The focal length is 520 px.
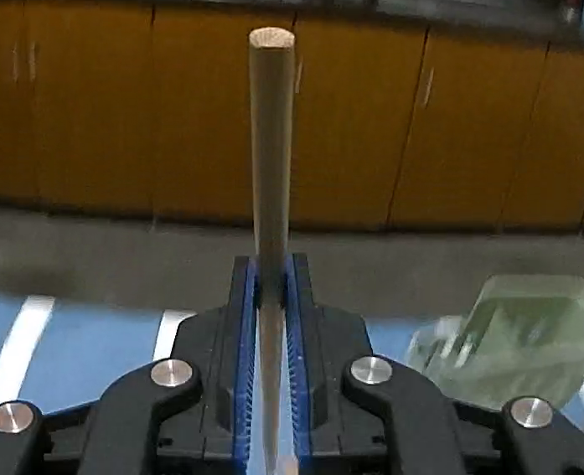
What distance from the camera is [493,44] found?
1309mm

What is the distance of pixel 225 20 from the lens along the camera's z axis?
1.22 meters

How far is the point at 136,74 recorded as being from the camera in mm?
1279

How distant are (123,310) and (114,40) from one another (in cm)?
70.2

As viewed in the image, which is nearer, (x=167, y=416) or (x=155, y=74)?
(x=167, y=416)

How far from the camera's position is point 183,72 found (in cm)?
128.7

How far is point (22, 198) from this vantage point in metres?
1.48

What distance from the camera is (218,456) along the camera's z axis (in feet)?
0.22

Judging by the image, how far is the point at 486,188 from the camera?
1.59 meters

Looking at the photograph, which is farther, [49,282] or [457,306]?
[457,306]

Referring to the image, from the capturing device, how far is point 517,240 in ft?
5.64

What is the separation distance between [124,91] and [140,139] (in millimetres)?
148

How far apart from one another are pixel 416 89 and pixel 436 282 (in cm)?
57.0

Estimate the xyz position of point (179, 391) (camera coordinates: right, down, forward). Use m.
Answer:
(-0.017, 0.025, 0.077)

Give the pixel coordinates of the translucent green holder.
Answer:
(524, 342)

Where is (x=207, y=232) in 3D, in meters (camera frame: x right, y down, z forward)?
(-0.262, -0.013, 1.597)

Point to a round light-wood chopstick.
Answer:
(272,132)

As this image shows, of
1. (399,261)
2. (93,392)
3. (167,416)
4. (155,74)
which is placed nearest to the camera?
(167,416)

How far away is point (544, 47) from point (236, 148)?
959 millimetres
